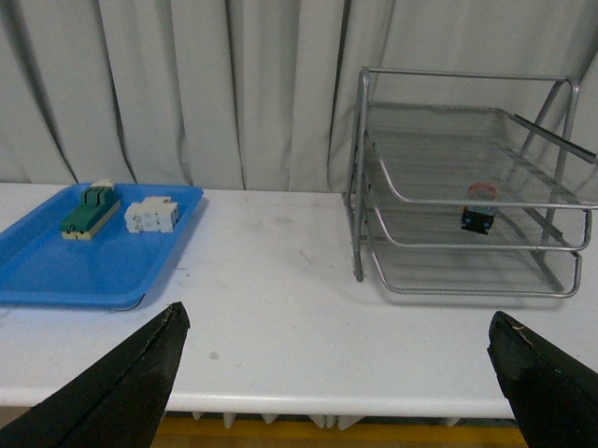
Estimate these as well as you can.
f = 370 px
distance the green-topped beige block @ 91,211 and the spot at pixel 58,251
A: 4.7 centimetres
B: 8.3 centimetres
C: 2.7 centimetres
B

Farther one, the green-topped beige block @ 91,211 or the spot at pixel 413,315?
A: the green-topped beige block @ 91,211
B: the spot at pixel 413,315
A

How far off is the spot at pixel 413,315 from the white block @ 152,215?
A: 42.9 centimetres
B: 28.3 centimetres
A

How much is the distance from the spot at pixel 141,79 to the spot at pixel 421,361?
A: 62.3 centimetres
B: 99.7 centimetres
A

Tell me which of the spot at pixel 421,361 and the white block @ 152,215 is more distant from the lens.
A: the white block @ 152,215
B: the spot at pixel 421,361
A

